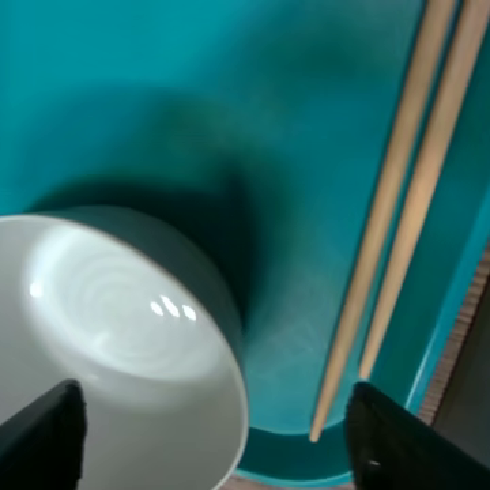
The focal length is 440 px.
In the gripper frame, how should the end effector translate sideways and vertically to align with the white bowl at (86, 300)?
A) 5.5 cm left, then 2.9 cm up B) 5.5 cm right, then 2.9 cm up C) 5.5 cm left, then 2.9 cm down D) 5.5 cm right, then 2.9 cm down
C
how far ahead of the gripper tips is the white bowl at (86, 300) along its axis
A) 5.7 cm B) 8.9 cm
B
